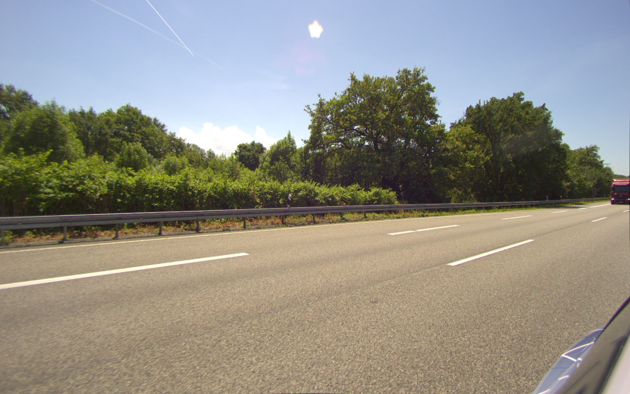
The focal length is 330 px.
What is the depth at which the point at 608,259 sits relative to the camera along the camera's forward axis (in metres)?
7.27

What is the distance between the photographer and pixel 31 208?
1085 centimetres

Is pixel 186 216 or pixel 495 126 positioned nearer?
pixel 186 216

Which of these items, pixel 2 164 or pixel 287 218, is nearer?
pixel 2 164

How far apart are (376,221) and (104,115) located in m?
76.9

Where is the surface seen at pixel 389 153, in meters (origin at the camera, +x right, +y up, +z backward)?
(8.53, 4.20, -35.42)

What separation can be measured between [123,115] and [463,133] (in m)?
71.8

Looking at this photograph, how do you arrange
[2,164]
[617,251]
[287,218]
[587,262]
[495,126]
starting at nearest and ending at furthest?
[587,262] → [617,251] → [2,164] → [287,218] → [495,126]

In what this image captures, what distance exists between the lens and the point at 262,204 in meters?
16.5

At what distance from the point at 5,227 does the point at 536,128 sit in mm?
54718

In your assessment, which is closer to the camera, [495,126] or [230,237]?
[230,237]

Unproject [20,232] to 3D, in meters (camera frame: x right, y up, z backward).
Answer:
(-9.10, -1.18, -10.22)

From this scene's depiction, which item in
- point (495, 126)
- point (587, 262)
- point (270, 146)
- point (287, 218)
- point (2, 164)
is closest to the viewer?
point (587, 262)

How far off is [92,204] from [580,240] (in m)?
16.3

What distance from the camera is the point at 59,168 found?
1154 cm

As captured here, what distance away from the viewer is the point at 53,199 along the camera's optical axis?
10.4m

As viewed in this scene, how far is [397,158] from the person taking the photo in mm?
28666

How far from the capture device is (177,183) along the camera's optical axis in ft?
43.8

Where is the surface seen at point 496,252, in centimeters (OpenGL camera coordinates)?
(464, -142, -812)

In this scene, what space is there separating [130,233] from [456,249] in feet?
33.5

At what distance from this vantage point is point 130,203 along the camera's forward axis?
41.2ft

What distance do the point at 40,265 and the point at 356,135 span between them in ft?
122

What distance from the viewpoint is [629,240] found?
409 inches
